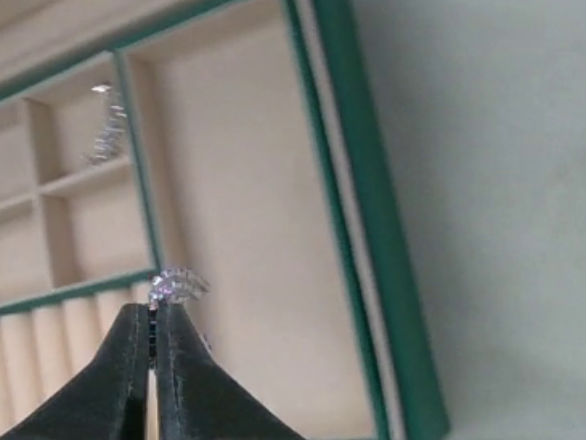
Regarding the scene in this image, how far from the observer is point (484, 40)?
27.1 centimetres

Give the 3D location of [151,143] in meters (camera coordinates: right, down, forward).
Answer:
(-0.052, -0.028, 0.252)

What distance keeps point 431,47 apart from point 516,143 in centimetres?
4.8

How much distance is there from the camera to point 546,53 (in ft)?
0.866

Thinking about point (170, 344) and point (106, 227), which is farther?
point (106, 227)

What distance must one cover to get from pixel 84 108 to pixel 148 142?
0.042 m

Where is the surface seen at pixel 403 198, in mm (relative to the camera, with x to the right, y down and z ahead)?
(40, -8, 275)

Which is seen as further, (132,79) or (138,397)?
(132,79)

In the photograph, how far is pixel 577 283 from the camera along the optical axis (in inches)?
10.01

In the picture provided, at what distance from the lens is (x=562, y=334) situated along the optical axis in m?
0.254

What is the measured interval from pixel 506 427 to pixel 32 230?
0.637 feet

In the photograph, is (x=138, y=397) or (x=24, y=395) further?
(x=24, y=395)

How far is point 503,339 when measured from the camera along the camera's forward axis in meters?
0.259

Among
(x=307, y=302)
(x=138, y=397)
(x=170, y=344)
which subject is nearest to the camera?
(x=138, y=397)

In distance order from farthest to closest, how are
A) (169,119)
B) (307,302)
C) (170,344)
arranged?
1. (169,119)
2. (307,302)
3. (170,344)

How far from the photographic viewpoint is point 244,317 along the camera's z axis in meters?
0.246

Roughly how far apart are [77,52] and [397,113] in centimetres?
12.4

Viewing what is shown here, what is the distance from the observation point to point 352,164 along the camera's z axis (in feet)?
0.733

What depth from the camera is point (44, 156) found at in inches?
10.61

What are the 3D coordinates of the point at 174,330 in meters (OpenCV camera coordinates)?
(-0.021, 0.019, 0.122)

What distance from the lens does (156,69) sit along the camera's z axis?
0.261 m

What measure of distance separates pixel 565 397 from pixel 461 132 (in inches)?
3.86

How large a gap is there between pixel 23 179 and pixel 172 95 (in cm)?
7.7
